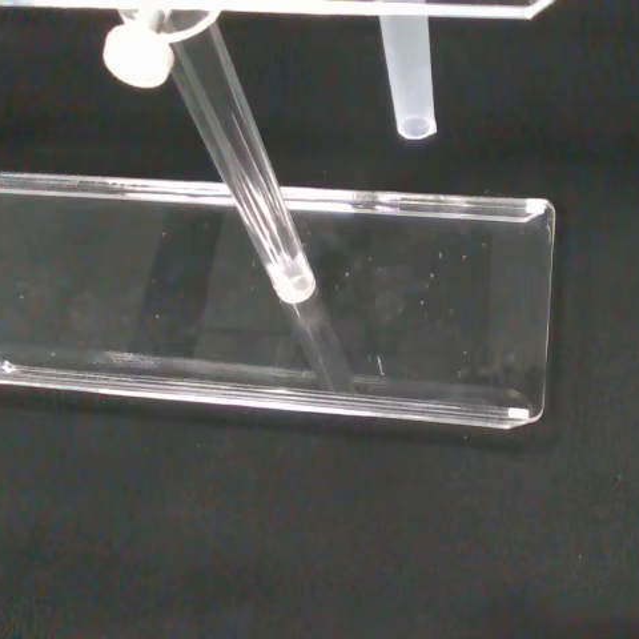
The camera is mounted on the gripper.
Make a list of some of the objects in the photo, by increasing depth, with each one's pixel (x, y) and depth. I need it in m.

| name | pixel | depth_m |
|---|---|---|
| translucent white plastic tube | [406, 39] | 0.183 |
| translucent white plastic tube | [204, 73] | 0.205 |

